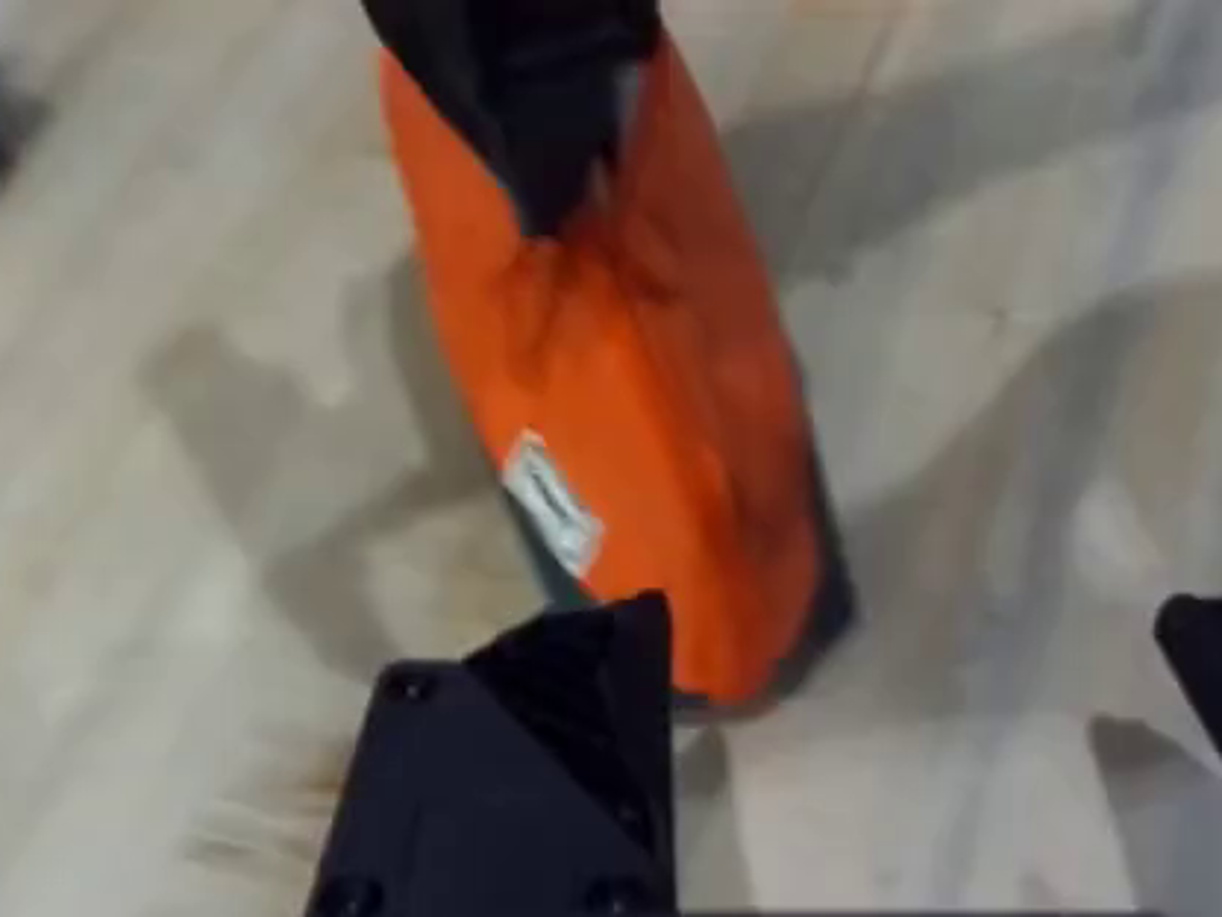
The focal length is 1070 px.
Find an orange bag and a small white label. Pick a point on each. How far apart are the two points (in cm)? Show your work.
Orange bag: at (609, 327), depth ≈ 24.5 cm
Small white label: at (562, 518), depth ≈ 28.1 cm
Gap across the image ≈ 4.5 cm
Depth gap = 28.1 - 24.5 = 3.6 cm
Total distance = √(gap across the image² + depth gap²) = √(4.5² + 3.6²) = 5.8 cm
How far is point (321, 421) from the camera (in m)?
0.363
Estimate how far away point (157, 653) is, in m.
0.330
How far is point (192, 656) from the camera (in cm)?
32.7
